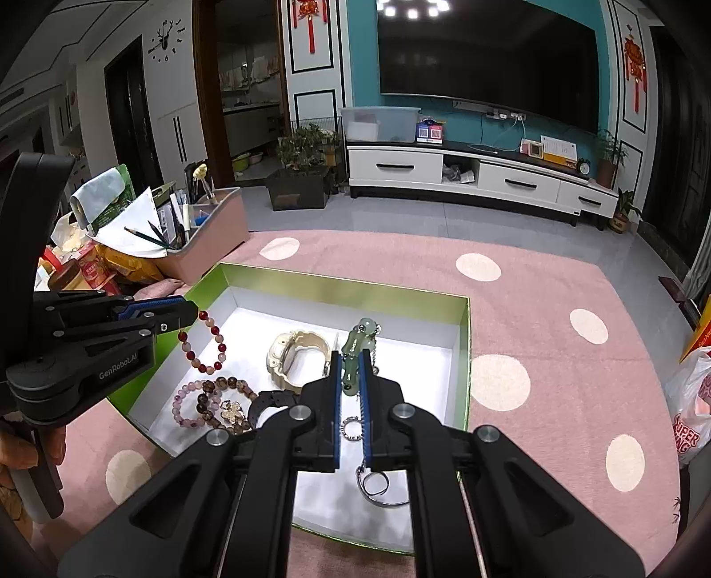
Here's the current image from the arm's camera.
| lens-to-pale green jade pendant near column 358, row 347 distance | 13.0 cm |
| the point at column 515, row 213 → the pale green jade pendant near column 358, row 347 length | 193.1 cm |
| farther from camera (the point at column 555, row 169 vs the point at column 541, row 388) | the point at column 555, row 169 |
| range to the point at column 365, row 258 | 42.2 cm |
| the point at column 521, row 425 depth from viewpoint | 19.4 cm |
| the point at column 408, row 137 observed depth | 150.1 cm |
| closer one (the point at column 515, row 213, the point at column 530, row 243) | the point at column 530, row 243 |
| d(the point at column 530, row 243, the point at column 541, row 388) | 141.8 cm |
